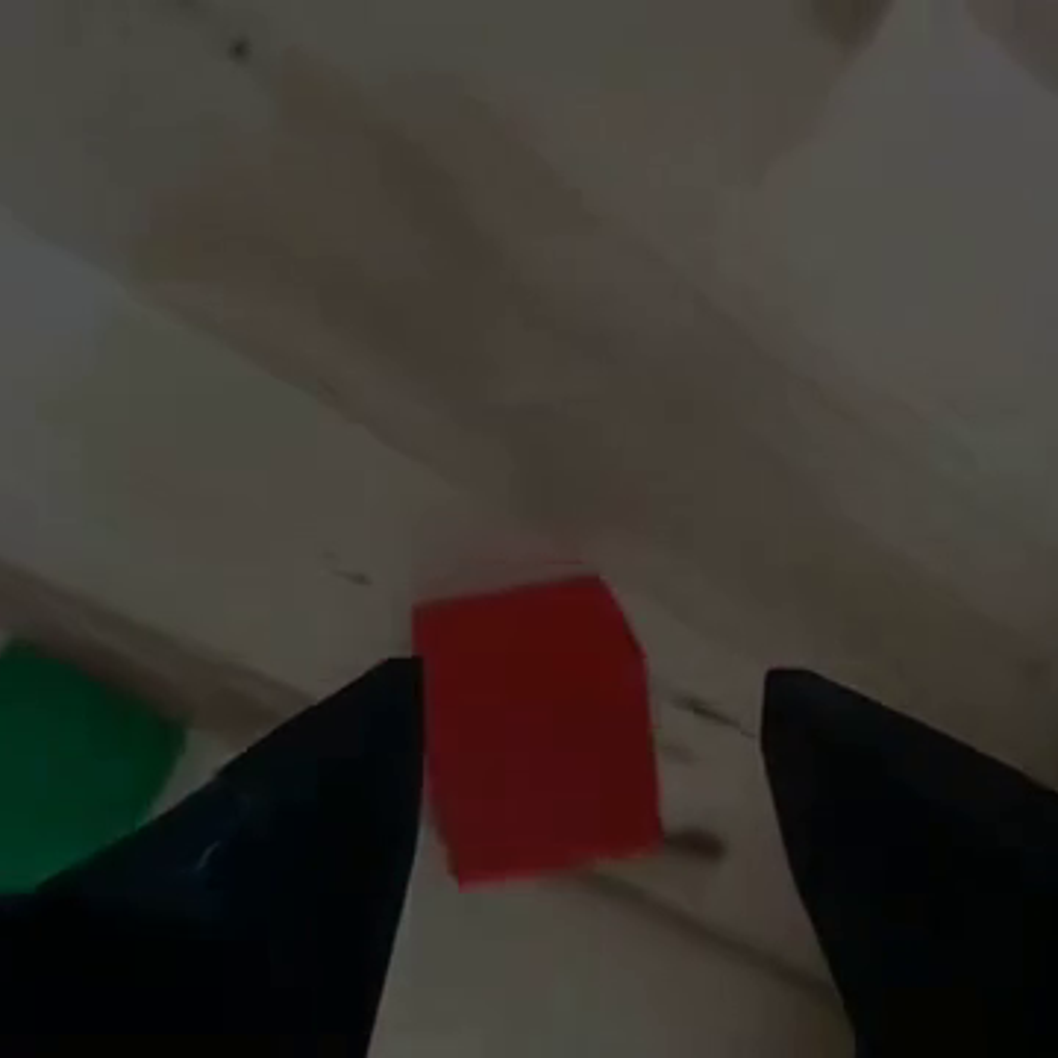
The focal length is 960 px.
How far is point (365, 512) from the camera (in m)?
0.143
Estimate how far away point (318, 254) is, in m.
0.131
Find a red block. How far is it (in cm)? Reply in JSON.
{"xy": [542, 753], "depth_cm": 12.7}
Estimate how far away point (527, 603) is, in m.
0.145
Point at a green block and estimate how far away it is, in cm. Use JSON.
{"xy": [45, 765], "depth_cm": 13.5}
